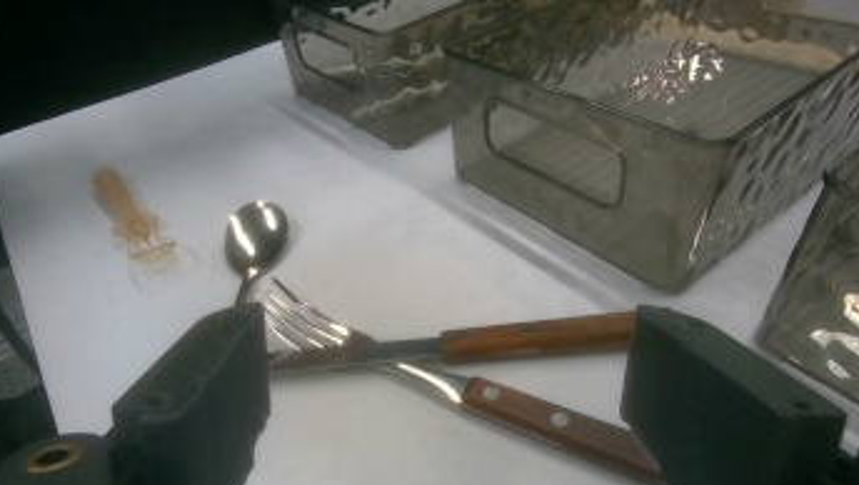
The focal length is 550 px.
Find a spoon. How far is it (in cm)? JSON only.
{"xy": [253, 236], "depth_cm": 29.8}
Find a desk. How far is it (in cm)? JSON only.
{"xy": [368, 251], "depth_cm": 29.2}
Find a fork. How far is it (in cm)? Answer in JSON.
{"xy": [335, 331], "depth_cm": 25.1}
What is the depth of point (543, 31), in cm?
31.7
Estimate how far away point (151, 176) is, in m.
0.381
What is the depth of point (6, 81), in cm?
102.7
